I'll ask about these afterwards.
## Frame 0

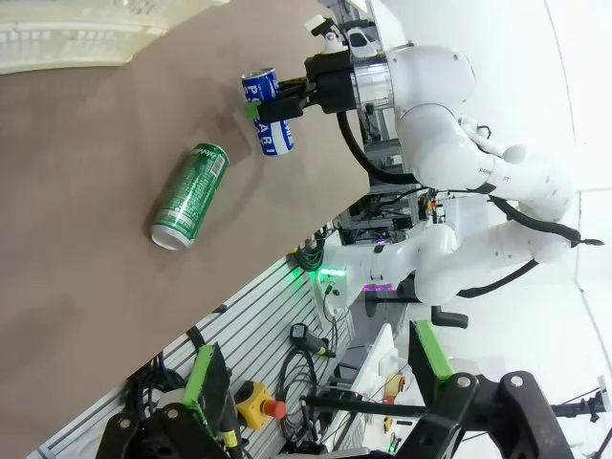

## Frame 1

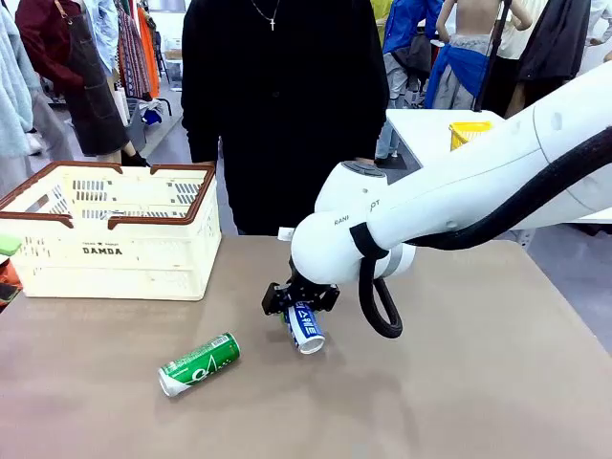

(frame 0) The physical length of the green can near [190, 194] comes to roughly 14.0 centimetres.
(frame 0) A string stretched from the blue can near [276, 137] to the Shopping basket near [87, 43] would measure 32.7 centimetres.
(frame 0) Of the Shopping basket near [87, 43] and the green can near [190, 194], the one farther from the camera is the green can.
